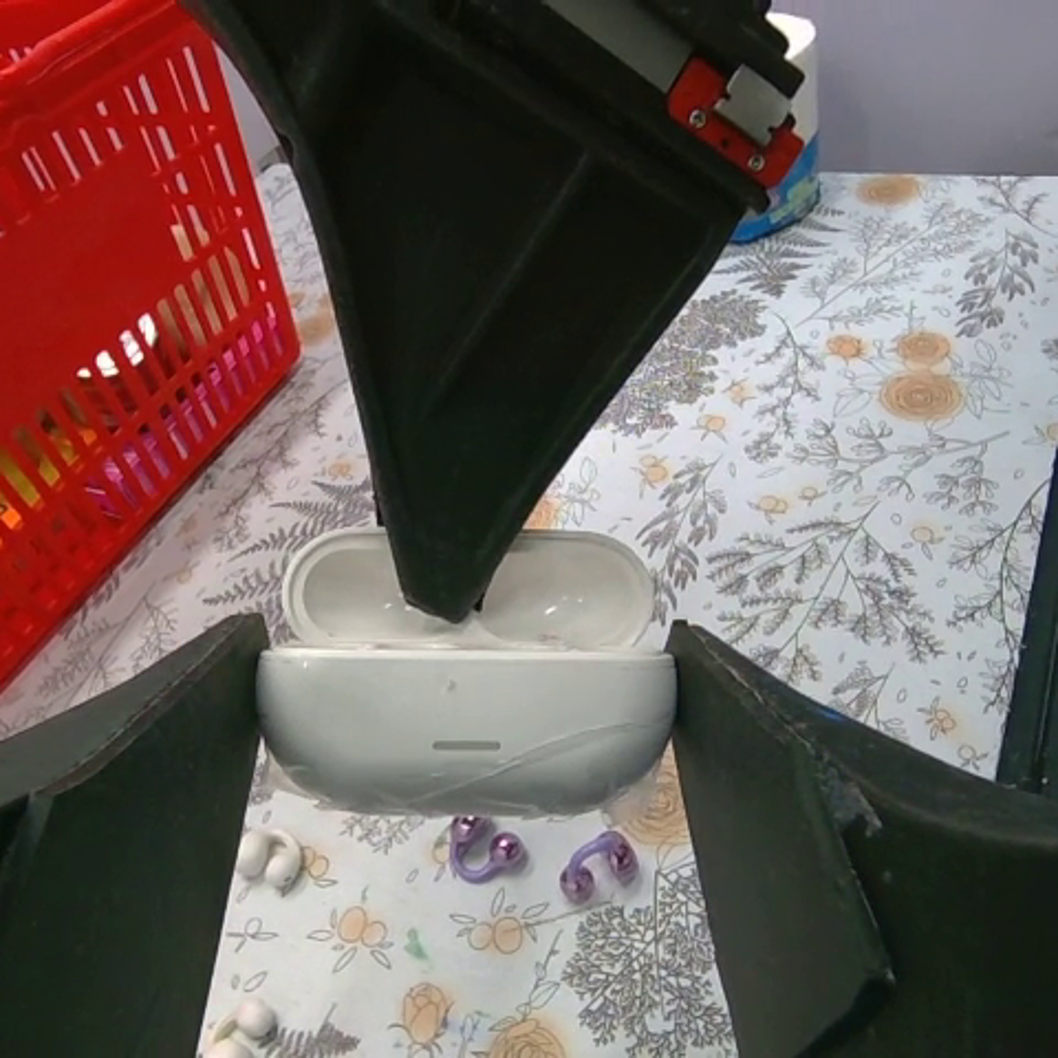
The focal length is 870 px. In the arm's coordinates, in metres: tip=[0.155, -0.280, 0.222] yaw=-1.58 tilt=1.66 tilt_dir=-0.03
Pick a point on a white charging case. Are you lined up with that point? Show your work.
White charging case: at (530, 706)
Going straight down, the gripper lands at: (600, 1009)
Offset right in the image ≈ 0.011 m (measured in the arm's xy plane; from this camera angle, the point appears left of the landing spot)
Offset up in the image ≈ -0.020 m (measured in the arm's xy plane; from this camera angle, the point appears above the landing spot)
Image right, in the arm's axes = (cos(yaw), sin(yaw)) = (cos(-1.58), sin(-1.58)) = (-0.009, -1.000)
Image up, in the arm's axes = (-sin(yaw), cos(yaw)) = (1.000, -0.009)
Move = offset right · image right + offset up · image up = 0.011 · (-0.009, -1.000) + (-0.020) · (1.000, -0.009) = (-0.020, -0.011) m
New position = tip + move = (0.155, -0.280) + (-0.020, -0.011) = (0.135, -0.291) m
Distance to move = √((-0.020)² + (-0.011)²) = 0.023 m
Lined up (within 0.02 m)? 0.023 ≥ 0.02, so no
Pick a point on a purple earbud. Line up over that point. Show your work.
Purple earbud: at (613, 847)
Going straight down, the gripper lands at: (600, 1009)
Offset right in the image ≈ 0.012 m
Offset up in the image ≈ 0.047 m
Image right, in the arm's axes = (cos(yaw), sin(yaw)) = (cos(-1.58), sin(-1.58)) = (-0.009, -1.000)
Image up, in the arm's axes = (-sin(yaw), cos(yaw)) = (1.000, -0.009)
Move = offset right · image right + offset up · image up = 0.012 · (-0.009, -1.000) + 0.047 · (1.000, -0.009) = (0.047, -0.012) m
New position = tip + move = (0.155, -0.280) + (0.047, -0.012) = (0.202, -0.292) m
Distance to move = √(0.047² + (-0.012)²) = 0.049 m
Lined up already (within 0.02 m)? 0.049 ≥ 0.02, so no
